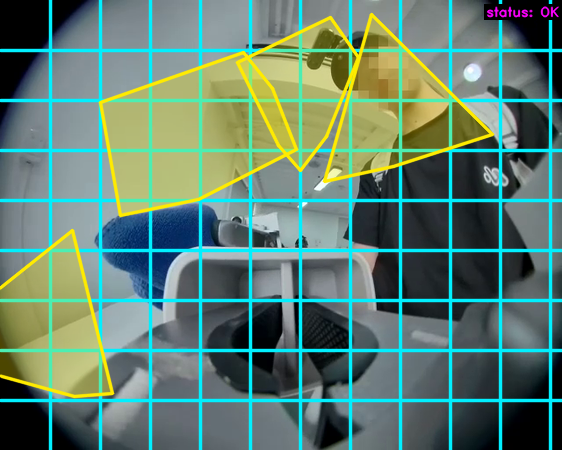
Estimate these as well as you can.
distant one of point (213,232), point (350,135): point (350,135)
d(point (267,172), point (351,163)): 1.869 meters
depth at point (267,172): 3.015 meters
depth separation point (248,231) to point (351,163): 1.986 meters
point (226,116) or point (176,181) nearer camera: point (176,181)
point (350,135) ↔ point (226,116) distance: 1.639 meters
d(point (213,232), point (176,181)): 1.017 meters
